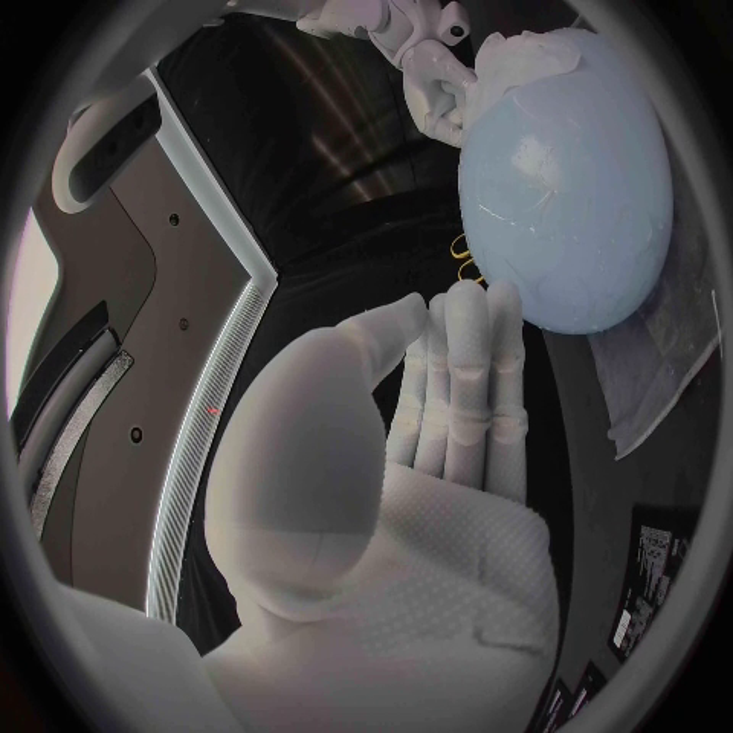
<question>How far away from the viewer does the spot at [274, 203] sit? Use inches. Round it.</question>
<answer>41 inches</answer>
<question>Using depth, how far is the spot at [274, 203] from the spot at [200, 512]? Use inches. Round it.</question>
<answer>58 inches</answer>
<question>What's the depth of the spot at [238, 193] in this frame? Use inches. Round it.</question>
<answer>39 inches</answer>
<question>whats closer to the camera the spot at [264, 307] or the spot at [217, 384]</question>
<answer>The spot at [217, 384]</answer>
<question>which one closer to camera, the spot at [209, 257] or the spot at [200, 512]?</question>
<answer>The spot at [200, 512]</answer>
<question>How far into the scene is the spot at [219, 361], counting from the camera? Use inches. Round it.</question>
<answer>41 inches</answer>
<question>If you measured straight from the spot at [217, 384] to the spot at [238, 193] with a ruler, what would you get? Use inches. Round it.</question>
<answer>38 inches</answer>
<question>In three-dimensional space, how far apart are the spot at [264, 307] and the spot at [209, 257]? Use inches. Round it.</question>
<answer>18 inches</answer>
